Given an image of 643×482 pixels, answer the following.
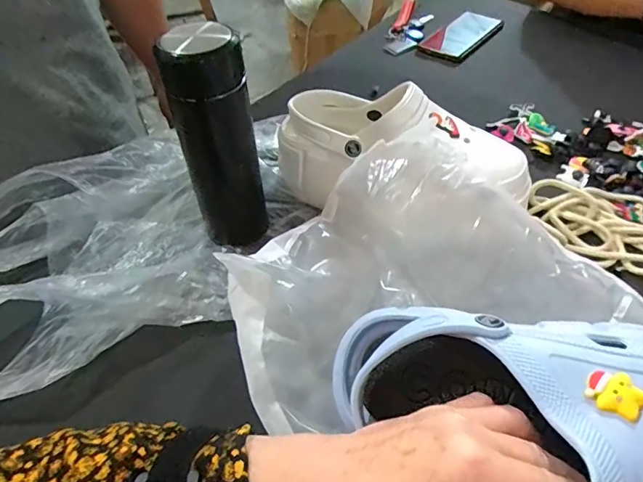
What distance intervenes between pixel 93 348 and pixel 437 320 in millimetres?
285

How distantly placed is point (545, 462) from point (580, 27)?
77.1cm

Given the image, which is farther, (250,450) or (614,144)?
(614,144)

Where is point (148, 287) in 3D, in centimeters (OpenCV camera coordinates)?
(-14.8, 4.0, 40.1)

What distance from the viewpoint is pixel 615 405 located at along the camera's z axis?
22.9cm

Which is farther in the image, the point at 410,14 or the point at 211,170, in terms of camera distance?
the point at 410,14

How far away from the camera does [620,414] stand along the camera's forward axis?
227 millimetres

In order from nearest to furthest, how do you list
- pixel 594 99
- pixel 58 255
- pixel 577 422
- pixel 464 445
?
pixel 464 445 < pixel 577 422 < pixel 58 255 < pixel 594 99

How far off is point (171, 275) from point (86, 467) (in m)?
0.183

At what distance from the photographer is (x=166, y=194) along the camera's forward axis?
19.10 inches

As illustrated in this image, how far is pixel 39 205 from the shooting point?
1.517ft

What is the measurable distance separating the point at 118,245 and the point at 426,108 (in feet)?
1.073

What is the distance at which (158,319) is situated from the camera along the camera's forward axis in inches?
15.82

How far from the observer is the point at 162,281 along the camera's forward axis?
40.2 cm

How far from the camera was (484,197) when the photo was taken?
399mm

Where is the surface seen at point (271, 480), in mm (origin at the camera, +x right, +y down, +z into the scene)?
(-24, 113, 221)

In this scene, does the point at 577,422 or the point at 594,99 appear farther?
the point at 594,99

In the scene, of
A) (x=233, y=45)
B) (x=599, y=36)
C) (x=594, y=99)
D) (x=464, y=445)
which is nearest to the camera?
(x=464, y=445)

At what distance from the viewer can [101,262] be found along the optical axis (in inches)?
18.03

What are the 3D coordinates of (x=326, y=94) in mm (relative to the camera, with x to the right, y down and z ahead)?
(5, -151, 483)

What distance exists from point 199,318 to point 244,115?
173 mm

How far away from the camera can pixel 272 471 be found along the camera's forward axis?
0.225 meters

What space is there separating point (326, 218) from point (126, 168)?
208 mm
